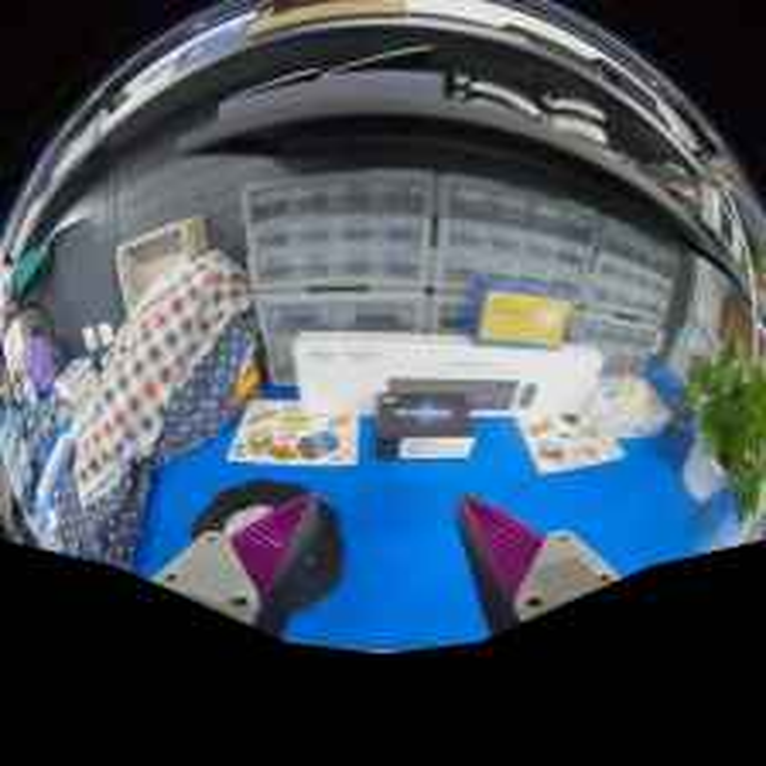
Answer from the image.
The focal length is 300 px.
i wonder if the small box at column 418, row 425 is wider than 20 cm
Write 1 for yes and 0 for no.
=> 0
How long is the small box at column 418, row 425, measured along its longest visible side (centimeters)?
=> 14.2 cm.
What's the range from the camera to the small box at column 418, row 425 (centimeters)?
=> 42.8 cm.
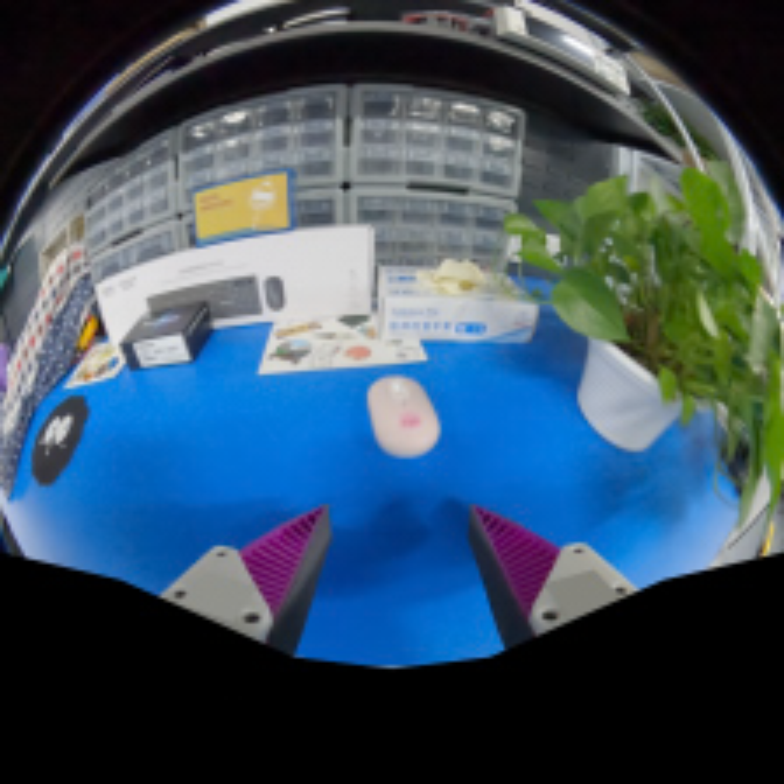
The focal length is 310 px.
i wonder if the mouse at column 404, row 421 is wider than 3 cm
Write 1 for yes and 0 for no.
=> 1
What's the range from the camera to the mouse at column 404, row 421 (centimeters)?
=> 25.7 cm.
